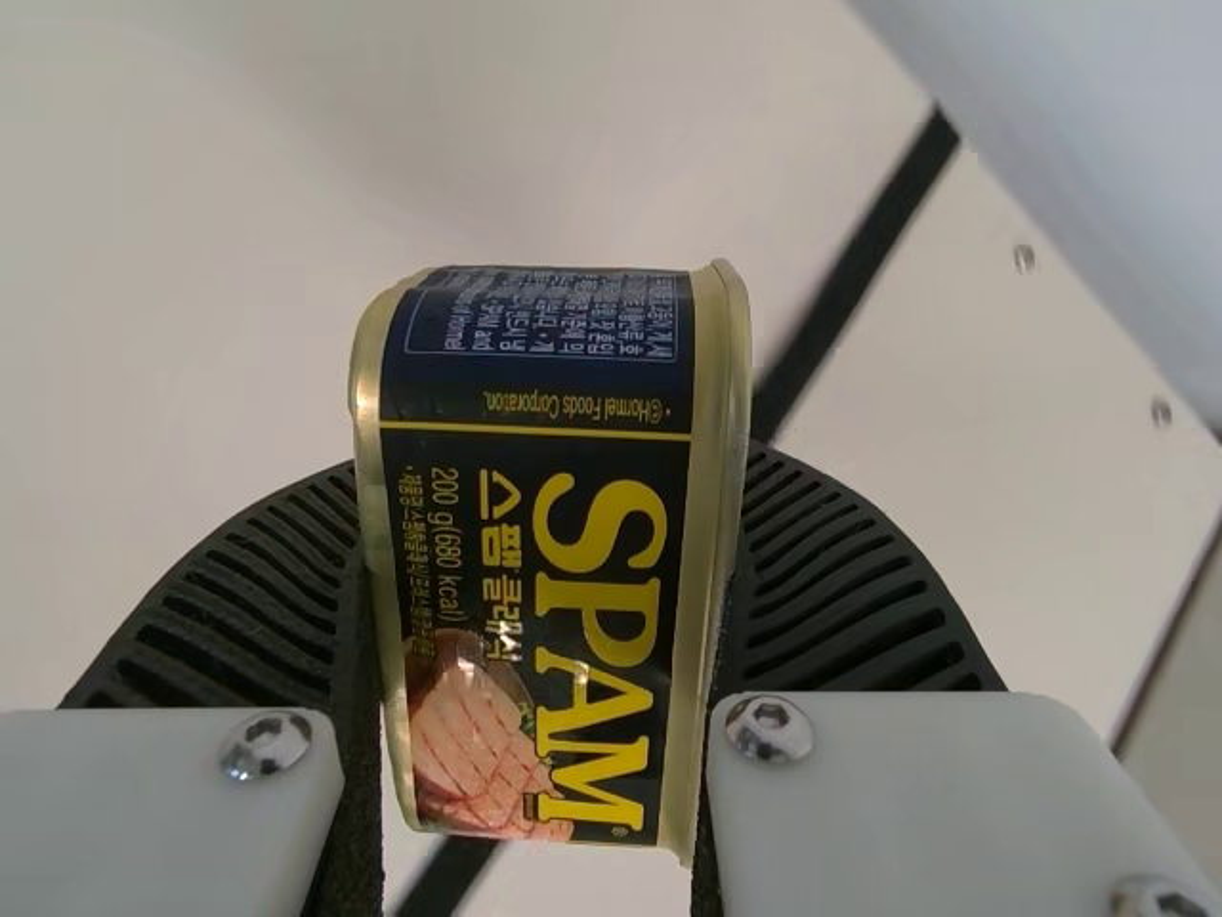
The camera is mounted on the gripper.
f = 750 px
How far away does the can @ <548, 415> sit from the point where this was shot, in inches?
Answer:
The camera is 3.4 in from the can @ <548, 415>.
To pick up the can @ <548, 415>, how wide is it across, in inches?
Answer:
The can @ <548, 415>: about 1.8 in.
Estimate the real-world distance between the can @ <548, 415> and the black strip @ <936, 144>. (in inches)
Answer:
Approximately 15.1 in.
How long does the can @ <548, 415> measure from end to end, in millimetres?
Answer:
Probably 79 mm.
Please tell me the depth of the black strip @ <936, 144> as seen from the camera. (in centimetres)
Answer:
Close to 38.8 cm.
